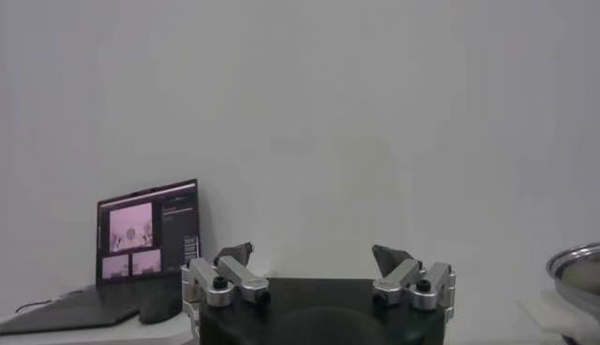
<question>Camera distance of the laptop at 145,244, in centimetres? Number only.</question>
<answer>83.9</answer>
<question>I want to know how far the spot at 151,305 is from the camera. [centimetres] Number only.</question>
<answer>51.3</answer>
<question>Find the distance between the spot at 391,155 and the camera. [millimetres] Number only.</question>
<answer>696</answer>
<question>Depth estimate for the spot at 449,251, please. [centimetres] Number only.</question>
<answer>64.9</answer>
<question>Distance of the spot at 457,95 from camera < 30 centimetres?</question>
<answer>no</answer>
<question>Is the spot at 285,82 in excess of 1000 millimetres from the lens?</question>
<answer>no</answer>
